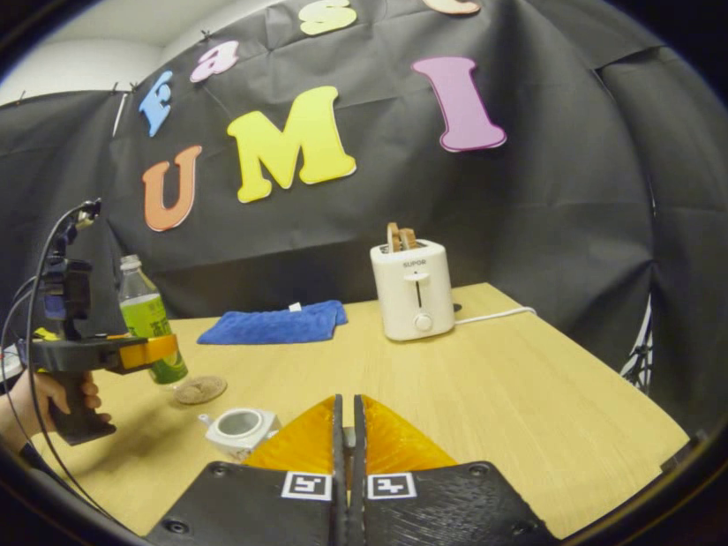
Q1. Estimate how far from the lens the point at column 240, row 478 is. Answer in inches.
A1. 2.3 inches

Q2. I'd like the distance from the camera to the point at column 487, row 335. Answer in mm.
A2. 458 millimetres

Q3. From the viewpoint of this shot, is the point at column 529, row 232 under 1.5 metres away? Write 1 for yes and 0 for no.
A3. 1

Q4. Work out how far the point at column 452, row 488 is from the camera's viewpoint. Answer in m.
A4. 0.058 metres

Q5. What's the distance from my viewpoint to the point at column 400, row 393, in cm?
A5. 33.4 centimetres

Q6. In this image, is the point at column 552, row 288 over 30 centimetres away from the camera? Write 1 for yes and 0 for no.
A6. 1

